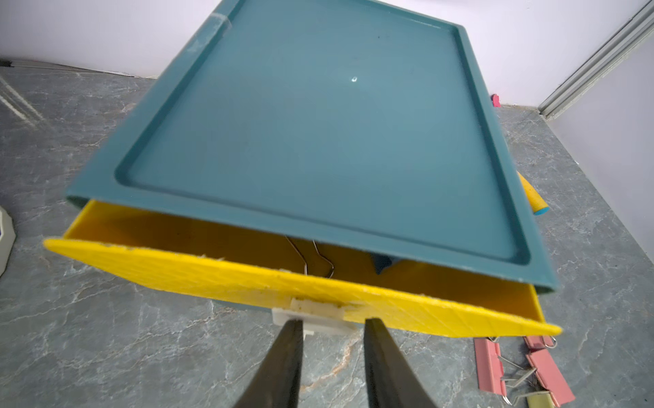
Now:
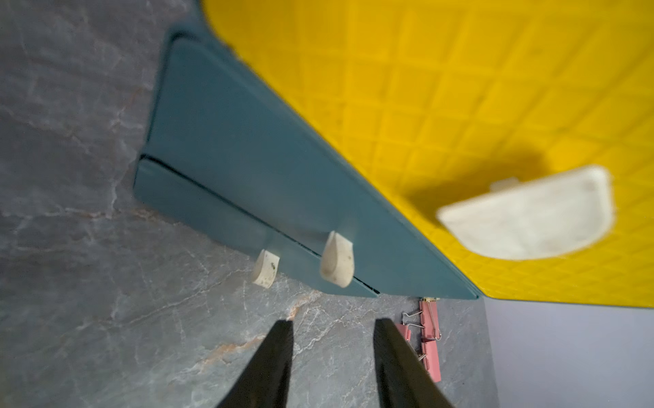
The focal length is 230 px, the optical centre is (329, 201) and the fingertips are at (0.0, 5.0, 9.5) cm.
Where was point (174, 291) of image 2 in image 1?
[255, 354]
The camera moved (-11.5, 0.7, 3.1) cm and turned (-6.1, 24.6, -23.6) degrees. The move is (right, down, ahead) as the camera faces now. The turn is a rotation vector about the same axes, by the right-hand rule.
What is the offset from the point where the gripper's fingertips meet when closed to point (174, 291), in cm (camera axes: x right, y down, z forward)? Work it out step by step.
Match in image 1: (255, 354)
Lens distortion: small
With the camera's turn undone = (255, 354) rotated by (6.1, -24.6, 23.6) degrees = (57, 291)
Shift in x = 57 - 174 = -117 px
Pixels from centre = 57 - 329 = -272 px
Depth = (focal length × move right - pixels from centre × move ahead) / shift = (230 × (-11.5) - (-272) × 3.1) / (-117) = (-2645 - (-843.2)) / (-117) = -1801.8 / (-117) = 15.4 cm
Right of the camera ≈ -10.4 cm
Down from the camera ≈ 5.7 cm
From the fingertips = (right, down, depth) - fingertips = (-10.4, 5.7, 15.4) - (0.0, 5.0, 9.5) = (-10.4, 0.7, 5.9) cm
Would the fingertips close on that exact spot? no
